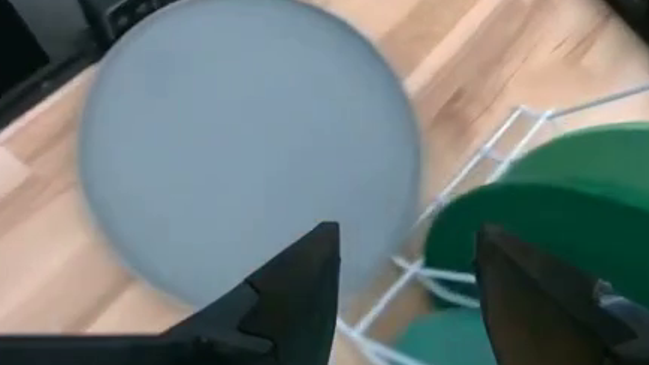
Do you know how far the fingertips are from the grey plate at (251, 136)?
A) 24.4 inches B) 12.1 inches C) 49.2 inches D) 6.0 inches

B)

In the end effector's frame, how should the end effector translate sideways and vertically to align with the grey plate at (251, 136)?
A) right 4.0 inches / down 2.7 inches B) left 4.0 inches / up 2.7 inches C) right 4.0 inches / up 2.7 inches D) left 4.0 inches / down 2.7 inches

D)

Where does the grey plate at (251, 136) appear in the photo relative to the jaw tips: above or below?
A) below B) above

B)

